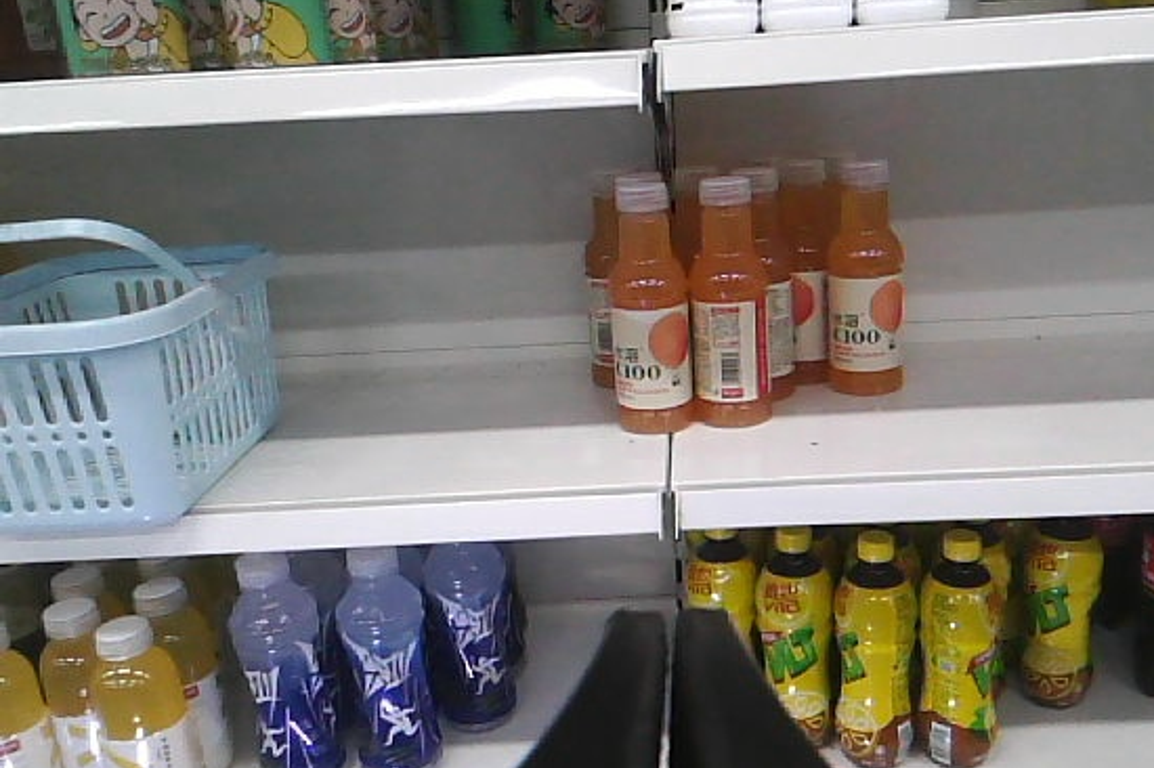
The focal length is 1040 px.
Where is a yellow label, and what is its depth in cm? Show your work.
Location: (716, 584)
Endpoints: (687, 602), (754, 602)
Apparent span = 754 - 687 = 67 px
Real span ~ 5.9 cm
Distance = focal length * real span / apparent span = 1040 * 5.9 / 67 = 91.6 cm
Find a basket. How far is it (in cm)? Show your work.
Location: (137, 364)
Endpoints: (139, 233), (139, 527)
Apparent span = 527 - 233 = 294 px
Real span ~ 19.9 cm
Distance = focal length * real span / apparent span = 1040 * 19.9 / 294 = 70.4 cm
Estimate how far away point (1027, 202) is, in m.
1.01
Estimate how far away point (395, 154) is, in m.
1.01
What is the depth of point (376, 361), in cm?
106.3
